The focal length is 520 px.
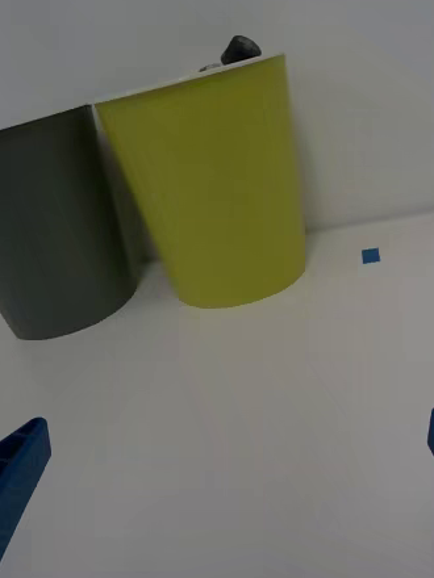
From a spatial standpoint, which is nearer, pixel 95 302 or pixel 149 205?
pixel 149 205

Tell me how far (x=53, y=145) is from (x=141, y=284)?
223mm

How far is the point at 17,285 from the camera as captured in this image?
1.829ft

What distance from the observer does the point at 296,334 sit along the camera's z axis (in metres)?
0.466

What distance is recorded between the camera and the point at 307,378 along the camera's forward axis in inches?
15.82

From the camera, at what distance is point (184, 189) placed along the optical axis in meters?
0.486

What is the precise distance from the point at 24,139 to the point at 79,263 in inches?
5.52

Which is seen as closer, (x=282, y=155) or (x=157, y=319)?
(x=282, y=155)

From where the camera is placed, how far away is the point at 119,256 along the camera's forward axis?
615 millimetres

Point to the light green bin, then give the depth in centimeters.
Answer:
(211, 185), 48.3 centimeters

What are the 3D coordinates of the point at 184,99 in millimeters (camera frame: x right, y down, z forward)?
(-27, -162, 436)

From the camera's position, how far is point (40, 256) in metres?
0.542

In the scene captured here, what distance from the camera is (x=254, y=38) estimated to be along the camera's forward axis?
1.919 feet

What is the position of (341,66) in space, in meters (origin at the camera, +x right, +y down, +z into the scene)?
(0.144, -0.259, 0.585)

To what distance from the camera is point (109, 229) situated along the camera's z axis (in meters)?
0.594

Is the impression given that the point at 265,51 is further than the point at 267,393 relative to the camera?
Yes

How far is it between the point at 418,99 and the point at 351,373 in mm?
374

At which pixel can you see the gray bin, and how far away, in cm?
[40, 220], 52.4 cm

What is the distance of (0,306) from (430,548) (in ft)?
1.645
